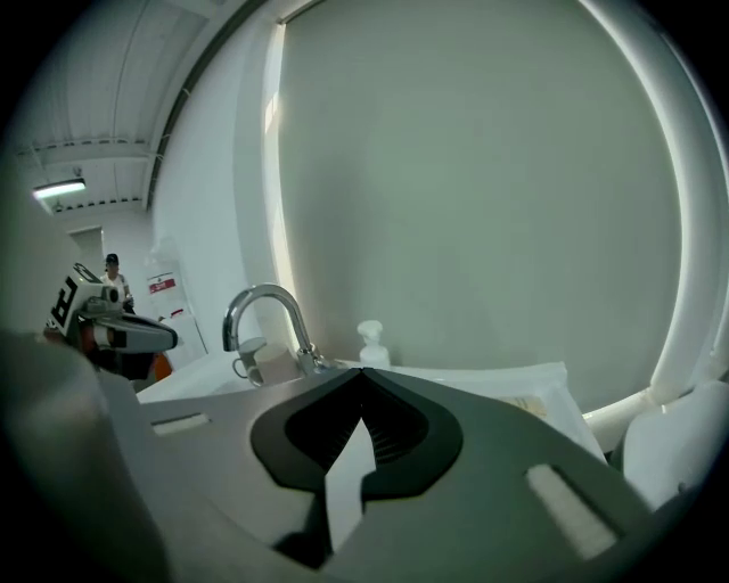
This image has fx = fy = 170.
| lens-to-spot at (473, 181) distance (cm) | 32 |
| point-to-point distance the spot at (489, 325)–the spot at (473, 181) (cm) | 35 |
| range to the spot at (400, 152) (cm) | 36 |
| the spot at (489, 325) z distance from camera (cm) | 38 |
| depth reading for the spot at (245, 167) (cm) | 42 |
| the spot at (212, 210) depth (cm) | 46 |
| the spot at (501, 153) depth estimate (cm) | 28 |
